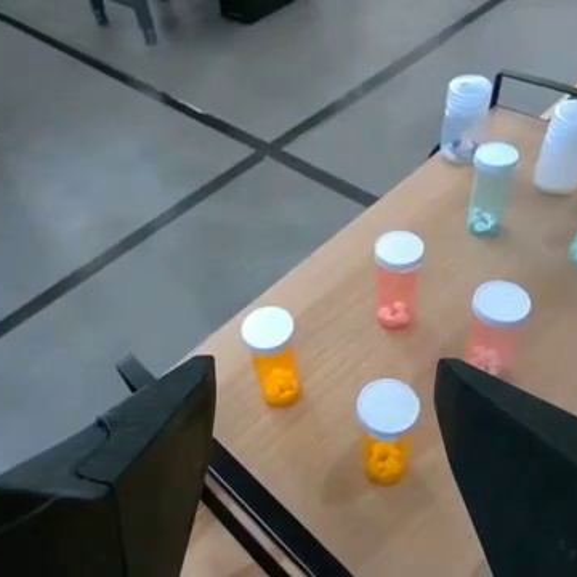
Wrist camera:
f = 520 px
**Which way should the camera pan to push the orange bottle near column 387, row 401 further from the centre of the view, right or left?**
Left

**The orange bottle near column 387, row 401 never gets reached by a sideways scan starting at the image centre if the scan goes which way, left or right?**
Left

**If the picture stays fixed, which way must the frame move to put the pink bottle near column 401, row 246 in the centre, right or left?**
Right

